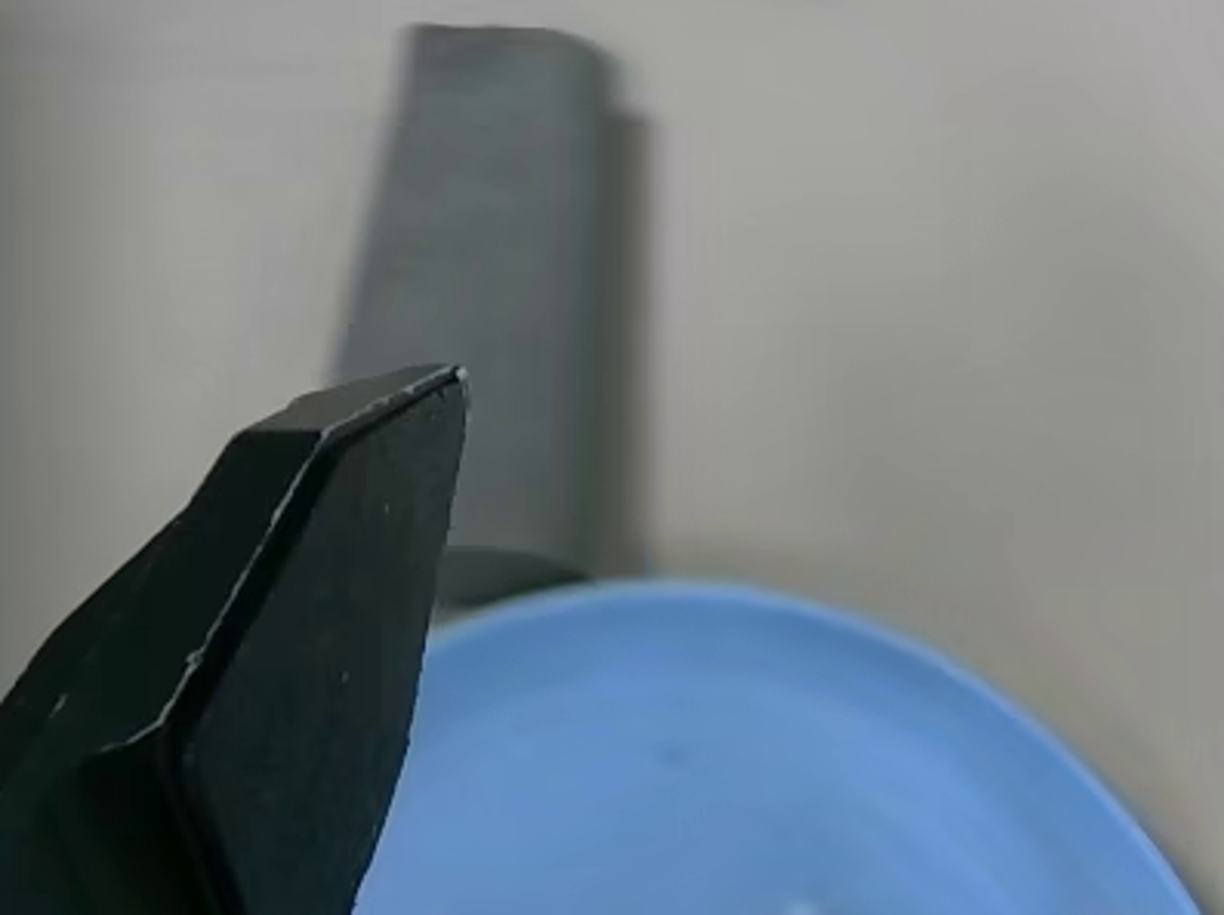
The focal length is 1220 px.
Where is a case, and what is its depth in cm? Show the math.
Pixel: (479, 278)
Edge pixels: (344, 316), (640, 319)
Size in the image = sqrt((640 - 344)**2 + (319 - 316)**2) = 296 px
True size ~ 6.6 cm
Depth = focal length * true size / size in the image = 1220 * 6.6 / 296 = 27.2 cm
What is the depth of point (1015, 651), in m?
0.243
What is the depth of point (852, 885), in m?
0.207
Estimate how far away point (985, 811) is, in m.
0.215
